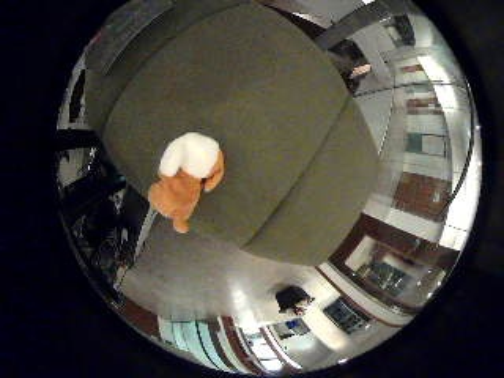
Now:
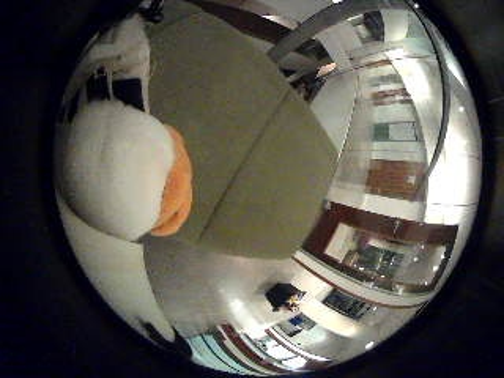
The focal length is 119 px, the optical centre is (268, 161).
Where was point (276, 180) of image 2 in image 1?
[331, 189]
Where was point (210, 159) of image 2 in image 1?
[276, 163]
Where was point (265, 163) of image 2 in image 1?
[325, 170]
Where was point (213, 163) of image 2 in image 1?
[278, 167]
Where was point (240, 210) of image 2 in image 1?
[294, 217]
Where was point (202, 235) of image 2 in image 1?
[251, 240]
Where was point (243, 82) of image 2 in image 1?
[311, 82]
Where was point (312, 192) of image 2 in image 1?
[355, 203]
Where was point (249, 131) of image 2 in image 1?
[315, 136]
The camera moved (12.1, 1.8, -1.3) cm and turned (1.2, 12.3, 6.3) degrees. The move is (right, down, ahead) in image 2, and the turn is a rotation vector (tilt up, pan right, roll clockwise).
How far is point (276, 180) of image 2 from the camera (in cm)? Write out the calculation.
Match in image 1: (331, 189)
Lens distortion: too large to triangulate
Estimated depth ≈ 45.1 cm
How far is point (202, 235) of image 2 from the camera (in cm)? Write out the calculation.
Match in image 1: (251, 240)
Lens distortion: too large to triangulate
Estimated depth ≈ 30.9 cm
